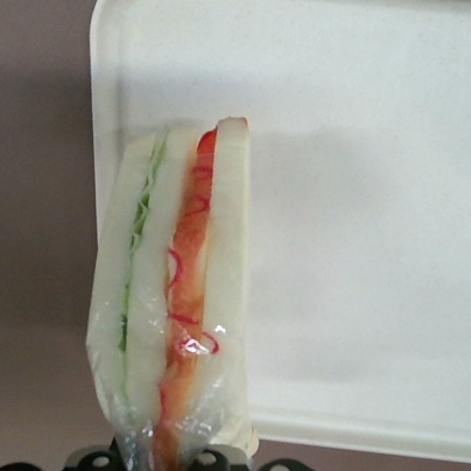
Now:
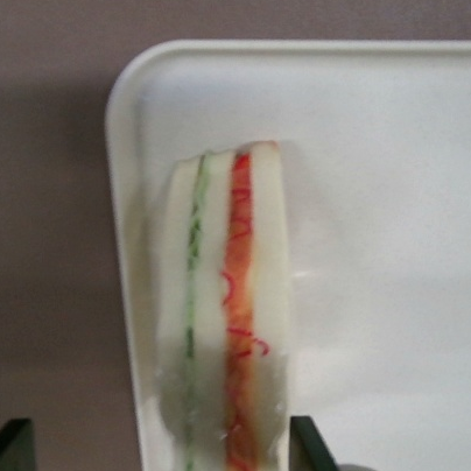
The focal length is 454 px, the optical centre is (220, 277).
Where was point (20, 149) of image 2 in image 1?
[8, 56]
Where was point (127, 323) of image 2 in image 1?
[98, 235]
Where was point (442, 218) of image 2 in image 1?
[391, 154]
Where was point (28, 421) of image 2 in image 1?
on the gripper
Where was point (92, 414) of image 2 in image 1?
[61, 326]
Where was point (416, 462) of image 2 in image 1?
[357, 393]
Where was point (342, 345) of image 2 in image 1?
[295, 272]
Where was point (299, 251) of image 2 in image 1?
[260, 176]
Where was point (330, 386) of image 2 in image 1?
[282, 312]
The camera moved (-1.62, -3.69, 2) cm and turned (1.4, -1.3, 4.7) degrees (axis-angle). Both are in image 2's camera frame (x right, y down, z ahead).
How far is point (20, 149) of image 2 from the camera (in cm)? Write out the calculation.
Same point in image 1: (8, 56)
Lens distortion: small
Corrected for the turn = (8, 56) rotated by (-1.4, 1.3, -4.7) degrees = (6, 89)
Parallax in y = 89 − 149 = -60 px
Pixels from centre = 89 − 277 = -188 px
Depth = (focal length × move down − pixels from centre × move ahead) ÷ parallax = (454 × (-3.69) − (-188) × 2) ÷ (-60) = (-1675.26 − (-376)) ÷ (-60) = -1299.26 ÷ (-60) = 21.7 cm
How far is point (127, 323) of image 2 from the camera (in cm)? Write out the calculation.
Same point in image 1: (98, 235)
Lens distortion: small
Corrected for the turn = (98, 235) rotated by (-1.4, 1.3, -4.7) degrees = (107, 256)
Parallax in y = 256 − 323 = -67 px
Pixels from centre = 256 − 277 = -21 px
Depth = (focal length × move down − pixels from centre × move ahead) ÷ parallax = (454 × (-3.69) − (-21) × 2) ÷ (-67) = (-1675.26 − (-42)) ÷ (-67) = -1633.26 ÷ (-67) = 24.4 cm
